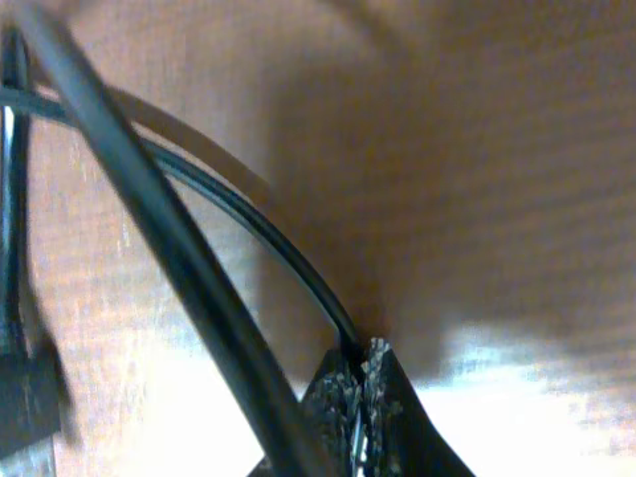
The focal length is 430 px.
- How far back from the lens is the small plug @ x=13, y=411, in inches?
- Its depth is about 4.1 in.
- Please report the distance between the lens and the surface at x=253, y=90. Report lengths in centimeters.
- 8.8 cm.
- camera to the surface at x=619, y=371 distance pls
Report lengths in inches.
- 3.4 in, roughly.
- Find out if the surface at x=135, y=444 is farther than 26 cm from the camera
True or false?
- false
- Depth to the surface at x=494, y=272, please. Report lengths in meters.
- Roughly 0.087 m from the viewpoint.
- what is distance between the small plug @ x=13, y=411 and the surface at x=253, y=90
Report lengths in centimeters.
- Estimated: 9.2 cm.
